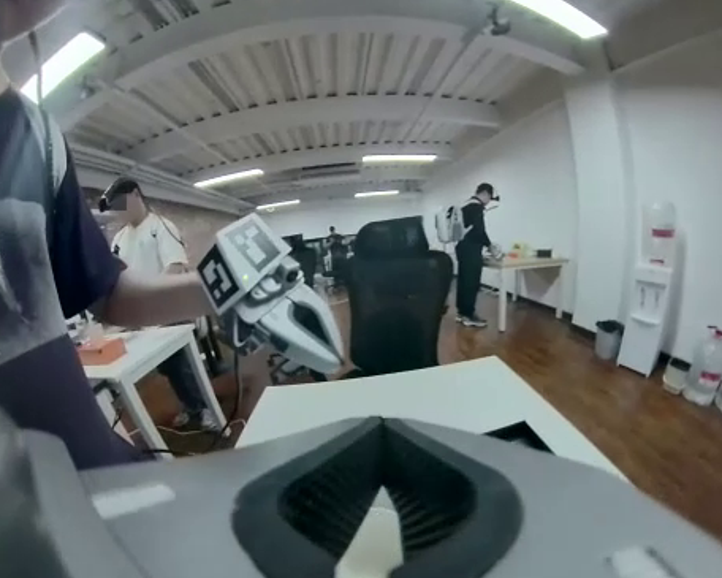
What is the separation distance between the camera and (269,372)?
2.103 meters

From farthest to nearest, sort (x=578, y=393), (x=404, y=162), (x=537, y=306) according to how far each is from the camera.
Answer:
(x=404, y=162)
(x=537, y=306)
(x=578, y=393)

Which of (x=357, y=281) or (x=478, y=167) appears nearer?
(x=357, y=281)

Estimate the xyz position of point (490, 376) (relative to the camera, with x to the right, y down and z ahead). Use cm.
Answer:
(29.4, 20.0, 48.0)

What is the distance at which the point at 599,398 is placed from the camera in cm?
109.3

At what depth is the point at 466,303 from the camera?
2787mm

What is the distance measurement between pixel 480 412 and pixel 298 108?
3.806 metres

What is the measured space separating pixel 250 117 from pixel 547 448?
405.4cm

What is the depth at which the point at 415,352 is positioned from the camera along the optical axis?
98.2cm

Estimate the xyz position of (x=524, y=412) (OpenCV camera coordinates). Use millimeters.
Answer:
(297, 227, 345)

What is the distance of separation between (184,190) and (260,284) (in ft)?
16.594

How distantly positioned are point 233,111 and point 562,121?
4.200 meters

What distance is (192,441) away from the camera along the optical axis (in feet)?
4.314

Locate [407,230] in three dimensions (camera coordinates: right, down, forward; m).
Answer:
(0.187, -0.240, 0.949)

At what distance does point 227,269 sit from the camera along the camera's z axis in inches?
8.56

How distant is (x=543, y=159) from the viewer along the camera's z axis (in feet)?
7.880

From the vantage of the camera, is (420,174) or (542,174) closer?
(542,174)

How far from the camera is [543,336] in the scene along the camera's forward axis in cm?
213.0

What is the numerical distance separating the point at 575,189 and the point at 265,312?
3.307m

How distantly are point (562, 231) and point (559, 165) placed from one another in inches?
32.80

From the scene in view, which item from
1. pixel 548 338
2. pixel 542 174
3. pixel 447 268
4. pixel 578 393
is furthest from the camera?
pixel 542 174

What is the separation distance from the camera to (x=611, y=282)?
152.1 cm
